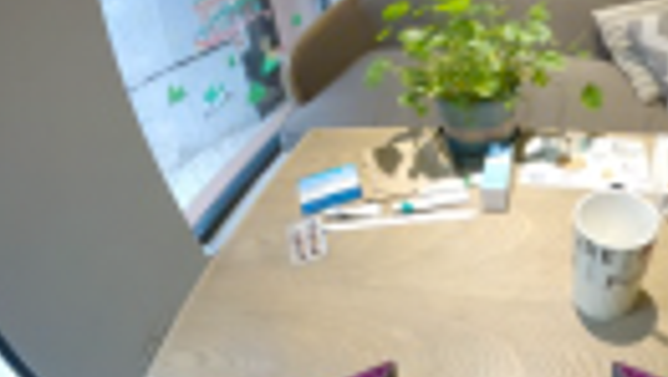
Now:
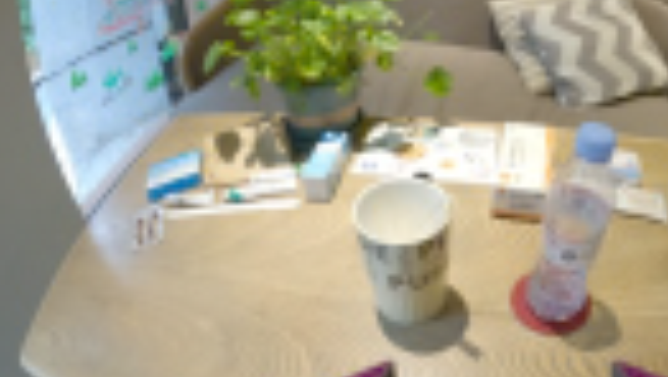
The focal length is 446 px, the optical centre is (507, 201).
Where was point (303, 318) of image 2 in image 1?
[506, 320]
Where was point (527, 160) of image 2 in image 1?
out of view
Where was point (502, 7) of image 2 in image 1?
[607, 17]
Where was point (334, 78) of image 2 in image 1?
[501, 95]
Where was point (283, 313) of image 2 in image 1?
[484, 317]
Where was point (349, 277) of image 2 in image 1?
[543, 281]
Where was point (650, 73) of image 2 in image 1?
out of view
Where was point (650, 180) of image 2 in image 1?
out of view
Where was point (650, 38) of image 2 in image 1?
out of view
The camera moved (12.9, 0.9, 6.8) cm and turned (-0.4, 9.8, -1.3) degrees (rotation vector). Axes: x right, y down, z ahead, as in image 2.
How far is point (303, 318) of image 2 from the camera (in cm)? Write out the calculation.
In image 1: (506, 320)
Lens distortion: too large to triangulate
Estimated depth ≈ 43.5 cm
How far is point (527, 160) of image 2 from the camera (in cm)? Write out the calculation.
In image 1: out of view, so can't triangulate
Estimated depth ≈ 60.1 cm
